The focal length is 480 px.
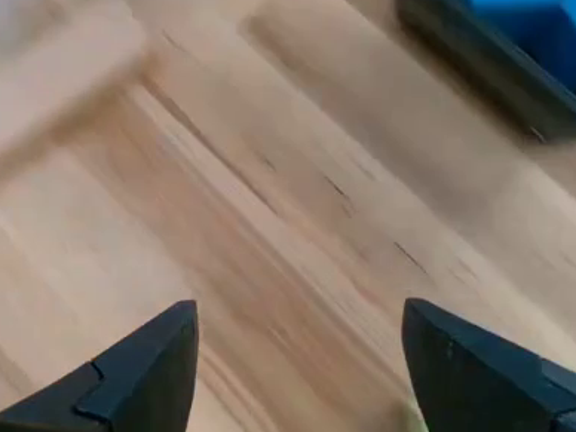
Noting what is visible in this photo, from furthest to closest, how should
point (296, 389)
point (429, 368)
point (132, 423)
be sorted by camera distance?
point (296, 389), point (429, 368), point (132, 423)

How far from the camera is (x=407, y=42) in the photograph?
0.217 m

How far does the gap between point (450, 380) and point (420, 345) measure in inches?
0.45

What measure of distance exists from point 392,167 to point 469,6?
6.5cm

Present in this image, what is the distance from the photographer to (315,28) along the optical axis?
218 mm

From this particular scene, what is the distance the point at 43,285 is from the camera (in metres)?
0.201

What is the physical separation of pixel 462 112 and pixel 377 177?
0.046m

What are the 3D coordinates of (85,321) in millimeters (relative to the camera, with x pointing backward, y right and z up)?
(-198, -87, -45)

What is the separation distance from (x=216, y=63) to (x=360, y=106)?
67 mm

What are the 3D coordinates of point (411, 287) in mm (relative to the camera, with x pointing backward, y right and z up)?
(-199, 50, -29)

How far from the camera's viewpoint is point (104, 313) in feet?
0.651

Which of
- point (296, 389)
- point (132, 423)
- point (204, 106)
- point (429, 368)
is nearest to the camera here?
point (132, 423)

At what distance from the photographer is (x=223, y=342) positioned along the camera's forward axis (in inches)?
7.73

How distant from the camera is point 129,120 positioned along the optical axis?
0.696 feet

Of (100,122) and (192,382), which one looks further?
(100,122)

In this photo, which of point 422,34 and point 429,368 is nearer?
point 429,368

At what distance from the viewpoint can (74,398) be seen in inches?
2.37

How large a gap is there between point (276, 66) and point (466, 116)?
0.277 ft

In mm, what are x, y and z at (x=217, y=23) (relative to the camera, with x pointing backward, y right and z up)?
(-219, -32, 87)

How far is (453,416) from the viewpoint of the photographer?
0.083m

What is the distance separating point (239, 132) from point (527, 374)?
163mm

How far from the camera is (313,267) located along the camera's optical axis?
0.201 meters

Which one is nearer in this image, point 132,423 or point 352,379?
point 132,423
